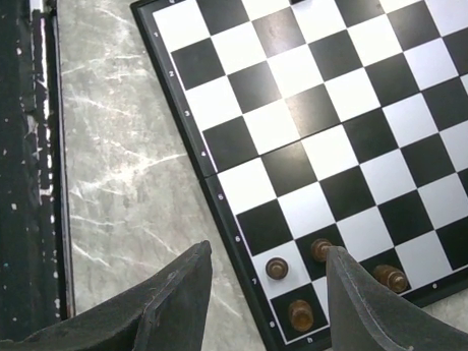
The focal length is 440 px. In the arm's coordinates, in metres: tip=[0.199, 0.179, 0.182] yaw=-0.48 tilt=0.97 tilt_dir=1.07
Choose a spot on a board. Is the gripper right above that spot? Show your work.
Board: pixel (382, 121)
Spot straight below the gripper: (271, 251)
Error right in the picture ≈ 0.079 m
Error up in the picture ≈ 0.092 m
Picture right, in the arm's axes = (cos(yaw), sin(yaw)) = (cos(-0.48), sin(-0.48)) = (0.887, -0.462)
Picture up, in the arm's axes = (-sin(yaw), cos(yaw)) = (0.462, 0.887)
Move = error right * picture right + error up * picture up = 0.079 * (0.887, -0.462) + 0.092 * (0.462, 0.887) = (0.113, 0.045) m
Goal = tip + move = (0.199, 0.179) + (0.113, 0.045) = (0.312, 0.224) m
Distance to move = sqrt(0.113^2 + 0.045^2) = 0.122 m
Lined up (within 0.02 m)? 0.122 >= 0.02, so no
